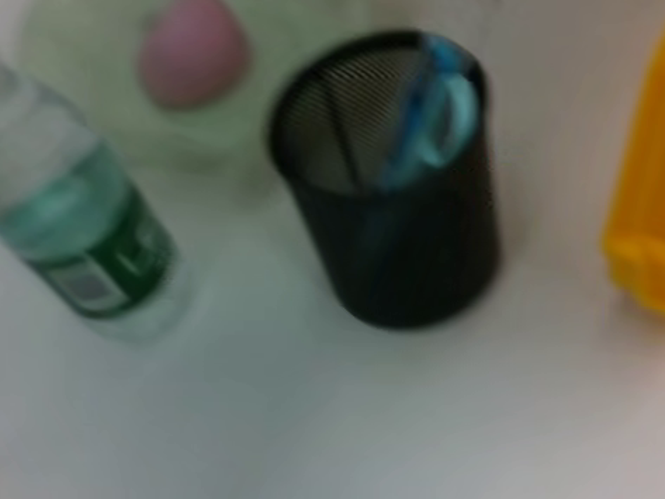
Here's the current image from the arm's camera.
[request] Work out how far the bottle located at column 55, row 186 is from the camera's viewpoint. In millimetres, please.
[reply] about 330 millimetres
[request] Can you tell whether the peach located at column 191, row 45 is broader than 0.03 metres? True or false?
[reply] true
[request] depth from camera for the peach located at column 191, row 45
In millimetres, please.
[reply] about 456 millimetres
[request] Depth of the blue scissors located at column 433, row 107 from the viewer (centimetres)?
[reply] about 32.1 centimetres
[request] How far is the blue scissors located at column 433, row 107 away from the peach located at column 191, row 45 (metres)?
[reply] about 0.181 metres
